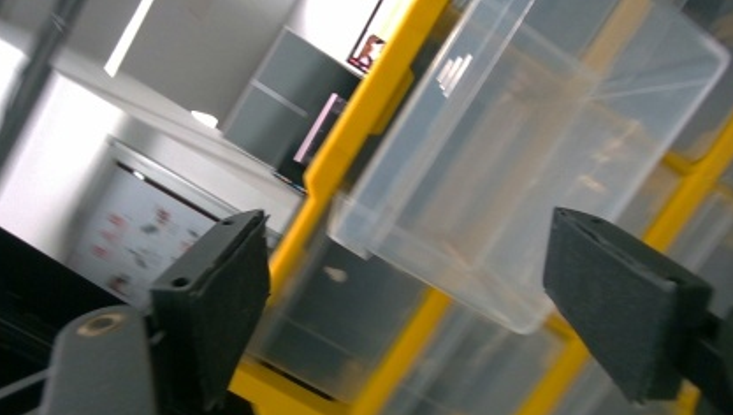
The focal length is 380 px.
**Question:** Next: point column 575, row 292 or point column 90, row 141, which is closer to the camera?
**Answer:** point column 575, row 292

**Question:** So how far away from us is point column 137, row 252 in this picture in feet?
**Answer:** 4.7

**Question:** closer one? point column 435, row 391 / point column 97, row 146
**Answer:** point column 435, row 391

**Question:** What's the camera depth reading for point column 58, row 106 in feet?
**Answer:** 4.5

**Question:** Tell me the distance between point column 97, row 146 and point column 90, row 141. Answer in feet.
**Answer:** 0.1

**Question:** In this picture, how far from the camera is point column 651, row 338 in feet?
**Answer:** 0.2

